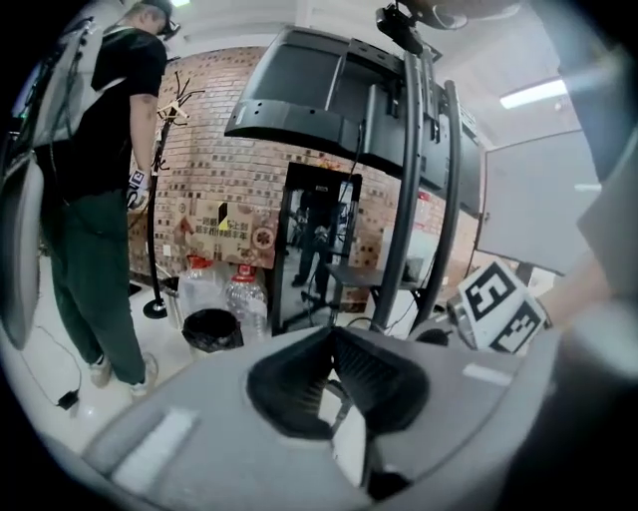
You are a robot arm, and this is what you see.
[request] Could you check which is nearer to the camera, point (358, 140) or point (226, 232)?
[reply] Point (358, 140)
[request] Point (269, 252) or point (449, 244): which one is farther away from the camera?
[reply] Point (269, 252)
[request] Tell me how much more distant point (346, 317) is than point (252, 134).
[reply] 92.3 cm
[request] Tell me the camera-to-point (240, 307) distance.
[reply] 67.7 cm
